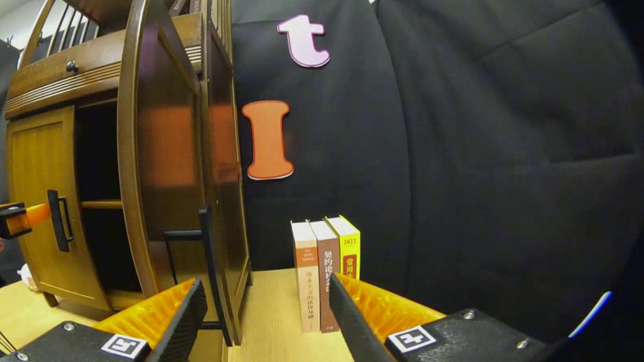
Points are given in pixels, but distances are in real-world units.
d(the spot at pixel (312, 334), the spot at pixel (315, 280)) - 0.18m
depth to the spot at pixel (141, 221) - 0.13m
Euclidean distance the spot at pixel (141, 221) to the spot at pixel (243, 306) - 0.67m
